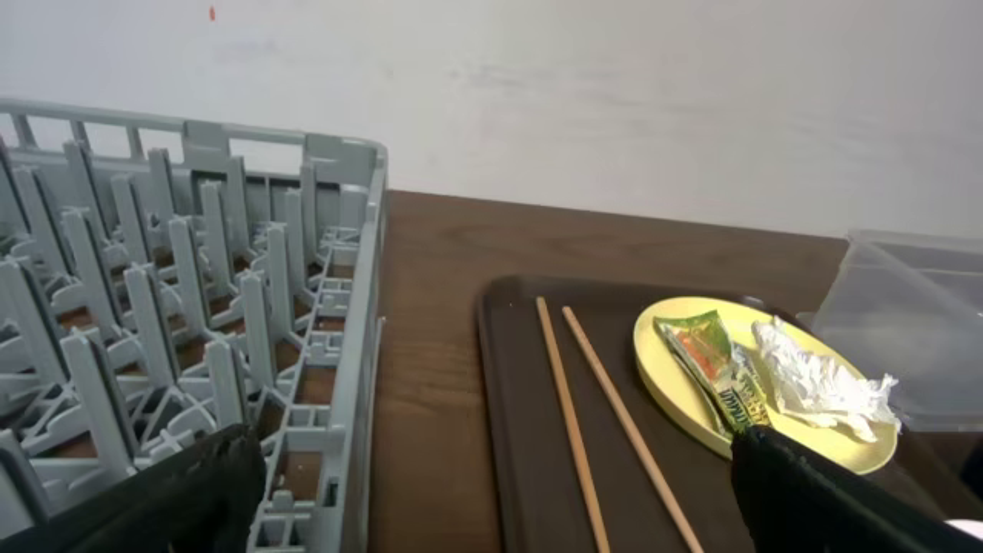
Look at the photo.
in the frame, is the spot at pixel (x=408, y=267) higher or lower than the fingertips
higher
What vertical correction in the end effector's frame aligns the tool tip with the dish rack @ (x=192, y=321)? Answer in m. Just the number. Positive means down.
0.093
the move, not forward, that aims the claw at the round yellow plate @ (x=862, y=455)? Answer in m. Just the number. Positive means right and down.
[0.243, 0.176]
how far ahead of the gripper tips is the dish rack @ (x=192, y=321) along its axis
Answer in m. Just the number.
0.201
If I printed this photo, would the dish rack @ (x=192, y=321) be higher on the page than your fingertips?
yes
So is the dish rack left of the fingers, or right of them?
left
